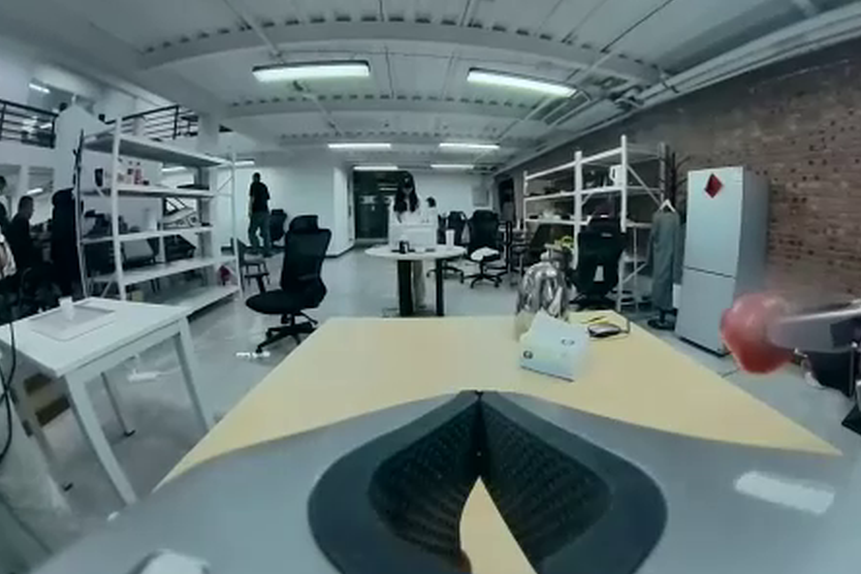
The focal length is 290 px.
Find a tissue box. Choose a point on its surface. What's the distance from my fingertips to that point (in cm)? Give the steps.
Where the fingertips would meet: pixel (493, 389), depth ≈ 11.0 cm
Tissue box: pixel (553, 346), depth ≈ 57.7 cm
Ahead = object depth − fingertip depth = 57.7 − 11.0 = 46.7 cm
Right of the fingertips ≈ 15.7 cm
Down from the fingertips ≈ 13.5 cm
Distance = √(ahead² + right² + down²) = √(46.7² + 15.7² + 13.5²) = 51.1 cm
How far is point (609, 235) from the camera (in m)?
2.61
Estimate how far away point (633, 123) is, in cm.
334.6
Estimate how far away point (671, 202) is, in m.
2.81
